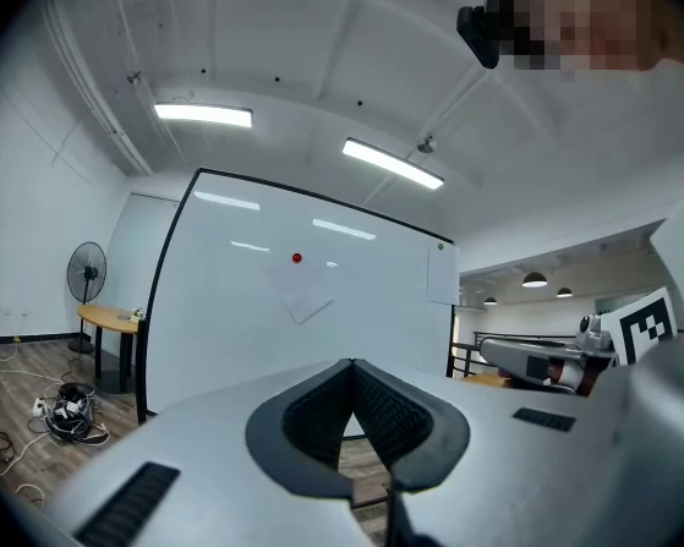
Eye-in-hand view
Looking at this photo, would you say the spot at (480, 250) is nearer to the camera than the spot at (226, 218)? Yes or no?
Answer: no
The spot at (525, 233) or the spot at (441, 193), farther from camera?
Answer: the spot at (441, 193)
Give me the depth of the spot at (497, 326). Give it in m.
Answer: 3.63 metres
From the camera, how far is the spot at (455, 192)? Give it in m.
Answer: 2.73 metres
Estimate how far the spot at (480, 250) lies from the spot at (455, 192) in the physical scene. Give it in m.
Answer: 1.11 metres
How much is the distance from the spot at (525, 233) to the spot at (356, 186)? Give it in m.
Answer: 2.76 metres
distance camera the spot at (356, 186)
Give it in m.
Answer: 3.04 metres
